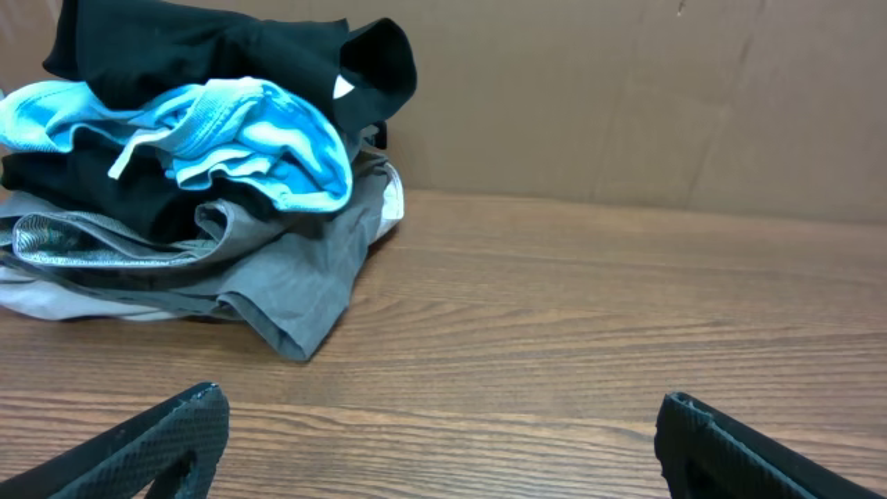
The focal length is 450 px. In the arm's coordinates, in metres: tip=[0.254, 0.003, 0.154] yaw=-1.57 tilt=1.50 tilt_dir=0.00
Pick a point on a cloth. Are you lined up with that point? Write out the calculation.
Cloth: pixel (38, 298)
Where the gripper would land if lowered straight down: below the image
Gap right in the image ≈ -0.280 m
Gap up in the image ≈ 0.193 m
Image right, in the arm's axes = (cos(yaw), sin(yaw)) = (cos(-1.57), sin(-1.57)) = (0.001, -1.000)
Image up, in the arm's axes = (-sin(yaw), cos(yaw)) = (1.000, 0.001)
Move = gap right × image right + gap up × image up = -0.280 × (0.001, -1.000) + 0.193 × (1.000, 0.001) = (0.193, 0.280) m
New position = tip + move = (0.254, 0.003) + (0.193, 0.280) = (0.447, 0.283) m
Length of the move = √(0.193² + 0.280²) = 0.340 m
Lined up (within 0.02 m)? 0.340 ≥ 0.02, so no
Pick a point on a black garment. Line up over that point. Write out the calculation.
Black garment: pixel (140, 47)
Where the gripper would land if lowered straight down: below the image
Gap right in the image ≈ -0.193 m
Gap up in the image ≈ 0.234 m
Image right, in the arm's axes = (cos(yaw), sin(yaw)) = (cos(-1.57), sin(-1.57)) = (0.001, -1.000)
Image up, in the arm's axes = (-sin(yaw), cos(yaw)) = (1.000, 0.001)
Move = gap right × image right + gap up × image up = -0.193 × (0.001, -1.000) + 0.234 × (1.000, 0.001) = (0.234, 0.193) m
New position = tip + move = (0.254, 0.003) + (0.234, 0.193) = (0.488, 0.196) m
Length of the move = √(0.234² + 0.193²) = 0.303 m
Lined up before moving (within 0.02 m)? 0.303 ≥ 0.02, so no
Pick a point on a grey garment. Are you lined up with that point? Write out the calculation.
Grey garment: pixel (282, 290)
Where the gripper would land if lowered straight down: below the image
Gap right in the image ≈ -0.101 m
Gap up in the image ≈ 0.188 m
Image right, in the arm's axes = (cos(yaw), sin(yaw)) = (cos(-1.57), sin(-1.57)) = (0.001, -1.000)
Image up, in the arm's axes = (-sin(yaw), cos(yaw)) = (1.000, 0.001)
Move = gap right × image right + gap up × image up = -0.101 × (0.001, -1.000) + 0.188 × (1.000, 0.001) = (0.188, 0.101) m
New position = tip + move = (0.254, 0.003) + (0.188, 0.101) = (0.442, 0.104) m
Length of the move = √(0.188² + 0.101²) = 0.213 m
Lined up (within 0.02 m)? 0.213 ≥ 0.02, so no
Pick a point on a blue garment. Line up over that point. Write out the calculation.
Blue garment: pixel (232, 129)
Where the gripper would land if lowered straight down: below the image
Gap right in the image ≈ -0.133 m
Gap up in the image ≈ 0.214 m
Image right, in the arm's axes = (cos(yaw), sin(yaw)) = (cos(-1.57), sin(-1.57)) = (0.001, -1.000)
Image up, in the arm's axes = (-sin(yaw), cos(yaw)) = (1.000, 0.001)
Move = gap right × image right + gap up × image up = -0.133 × (0.001, -1.000) + 0.214 × (1.000, 0.001) = (0.214, 0.133) m
New position = tip + move = (0.254, 0.003) + (0.214, 0.133) = (0.468, 0.136) m
Length of the move = √(0.214² + 0.133²) = 0.252 m
Lined up before moving (within 0.02 m)? 0.252 ≥ 0.02, so no
